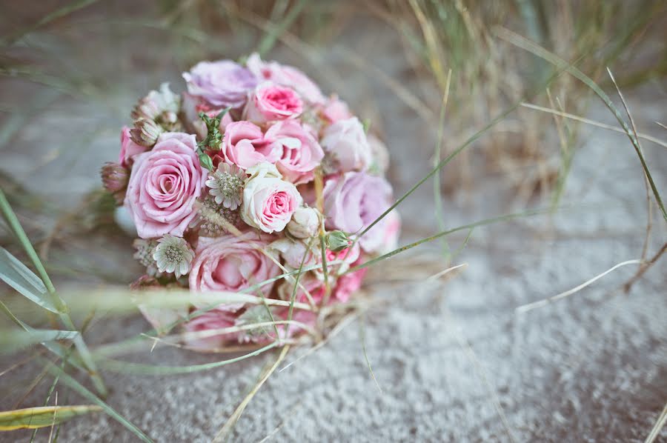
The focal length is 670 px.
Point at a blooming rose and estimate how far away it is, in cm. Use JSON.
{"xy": [165, 187], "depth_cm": 46.2}
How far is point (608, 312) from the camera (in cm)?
59.5
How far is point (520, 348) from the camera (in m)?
0.57
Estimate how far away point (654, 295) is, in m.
0.60
